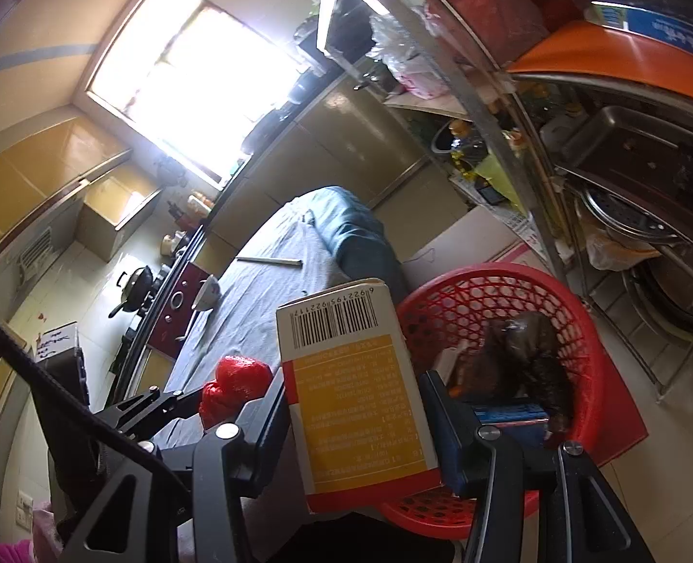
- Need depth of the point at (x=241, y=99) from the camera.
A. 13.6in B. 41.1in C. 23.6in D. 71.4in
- D
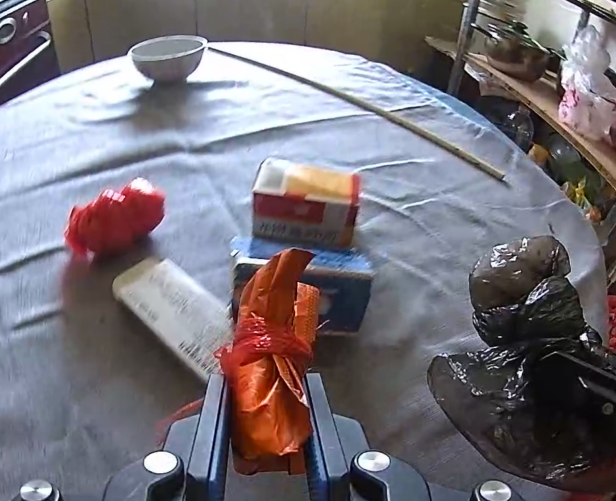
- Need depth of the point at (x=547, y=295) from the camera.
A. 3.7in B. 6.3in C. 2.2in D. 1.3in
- B
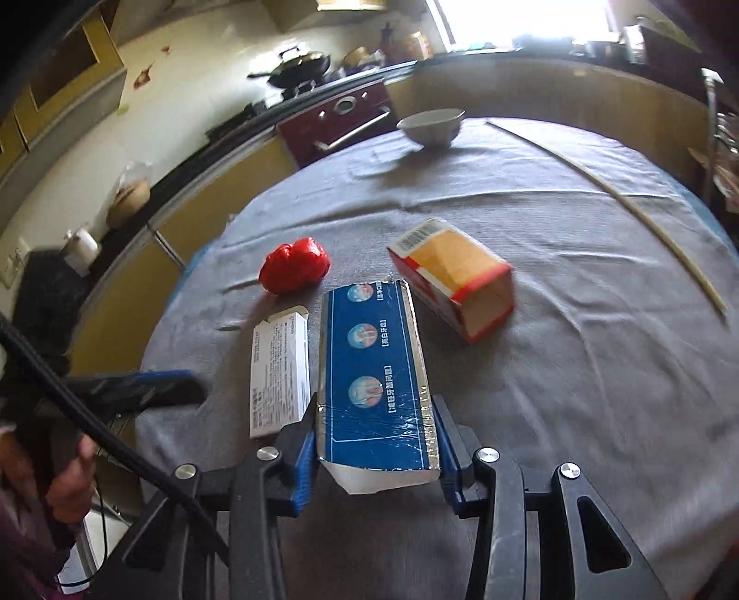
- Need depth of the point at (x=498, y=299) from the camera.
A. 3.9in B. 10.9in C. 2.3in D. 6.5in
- D
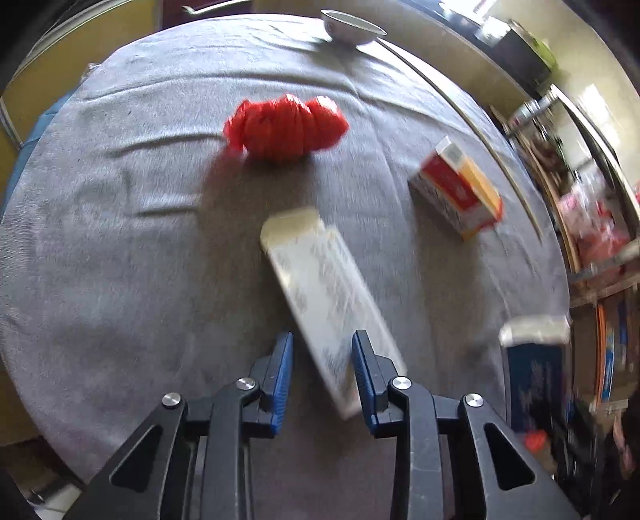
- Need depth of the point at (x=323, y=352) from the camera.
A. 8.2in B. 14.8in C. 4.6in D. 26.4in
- C
